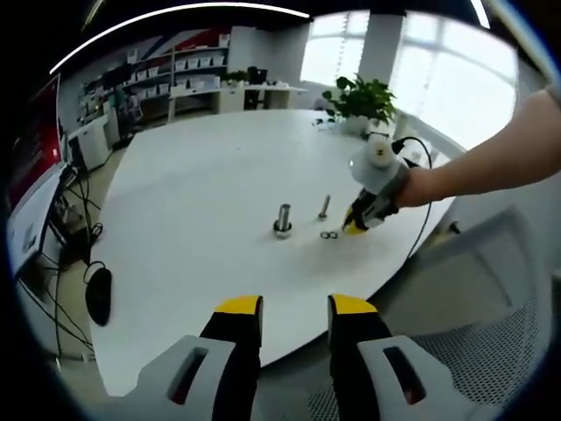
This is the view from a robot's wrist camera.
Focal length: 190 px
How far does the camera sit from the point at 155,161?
I'd estimate 504 millimetres.
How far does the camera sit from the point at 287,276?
I'd estimate 292 millimetres.
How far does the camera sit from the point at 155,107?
I'd estimate 3179 millimetres.
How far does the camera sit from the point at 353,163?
I'd estimate 253 millimetres.
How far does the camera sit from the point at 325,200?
I'd estimate 377 millimetres.
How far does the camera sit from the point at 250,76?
I'd estimate 2820 millimetres.
